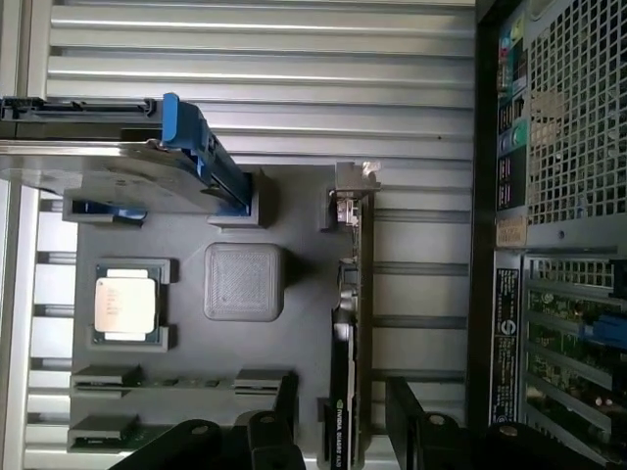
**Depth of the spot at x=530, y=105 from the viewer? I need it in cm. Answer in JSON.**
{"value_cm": 22.9}

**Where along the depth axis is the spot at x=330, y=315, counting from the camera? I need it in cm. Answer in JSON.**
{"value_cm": 28.0}

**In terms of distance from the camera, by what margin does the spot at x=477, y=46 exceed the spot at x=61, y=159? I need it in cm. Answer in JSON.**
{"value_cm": 13.4}

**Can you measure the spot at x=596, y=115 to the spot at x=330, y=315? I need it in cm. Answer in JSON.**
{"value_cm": 19.3}

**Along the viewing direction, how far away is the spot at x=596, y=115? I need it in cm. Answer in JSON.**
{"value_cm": 17.4}

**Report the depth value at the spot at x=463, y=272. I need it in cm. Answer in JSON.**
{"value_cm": 28.7}

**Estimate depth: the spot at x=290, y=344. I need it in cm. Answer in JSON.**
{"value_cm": 27.8}

